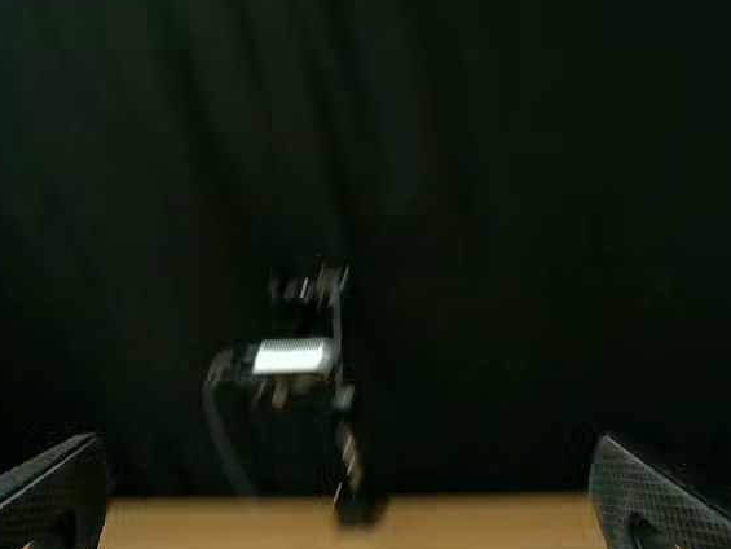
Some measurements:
- depth at the surface at column 100, row 99: 64.2 centimetres
- the surface at column 584, row 58 / the surface at column 237, row 196 distance: 43.9 centimetres
- depth at the surface at column 453, row 219: 62.1 centimetres
- more distant of the surface at column 237, row 196 / the surface at column 584, row 58: The surface at column 237, row 196
- straight-line distance the surface at column 453, row 219 to the surface at column 578, row 522: 37.3 centimetres
- measured depth of the surface at column 578, row 522: 56.3 centimetres
- viewer distance to the surface at column 307, row 158: 63.2 centimetres
